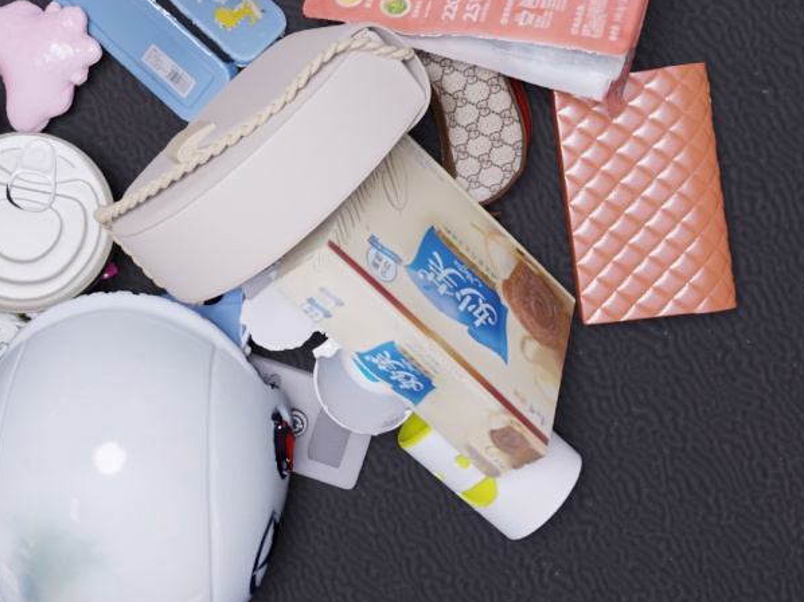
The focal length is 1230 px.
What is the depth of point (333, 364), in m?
0.83
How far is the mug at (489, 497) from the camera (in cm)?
89.2
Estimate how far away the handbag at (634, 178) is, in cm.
88.1
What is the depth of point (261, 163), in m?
0.75
